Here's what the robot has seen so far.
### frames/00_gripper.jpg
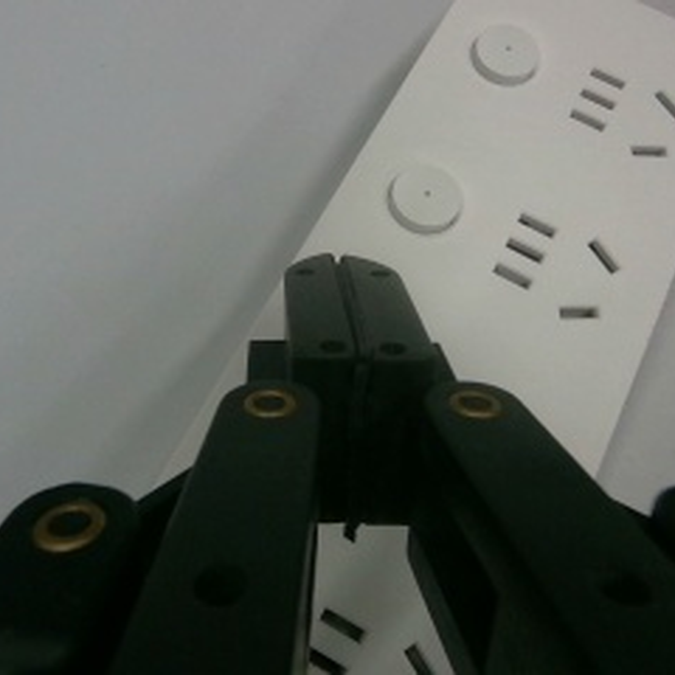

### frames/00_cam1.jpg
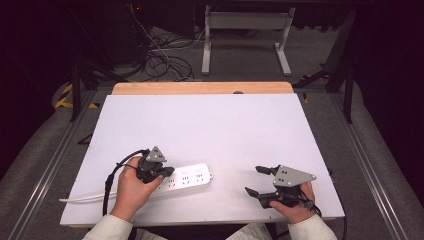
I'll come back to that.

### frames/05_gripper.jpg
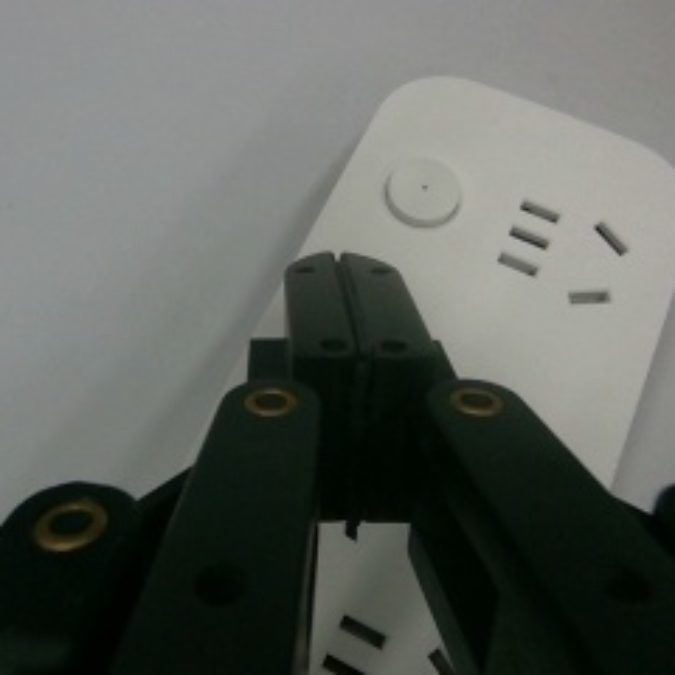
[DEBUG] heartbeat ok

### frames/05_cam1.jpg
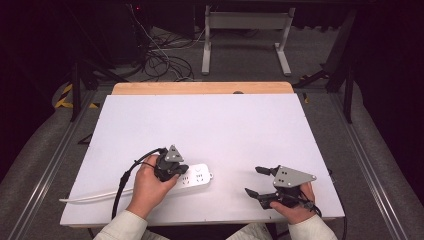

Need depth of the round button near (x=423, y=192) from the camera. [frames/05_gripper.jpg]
approx. 123 millimeters

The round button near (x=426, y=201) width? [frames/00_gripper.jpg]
approx. 15 millimeters

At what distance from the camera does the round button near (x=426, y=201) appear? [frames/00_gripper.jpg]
approx. 125 millimeters

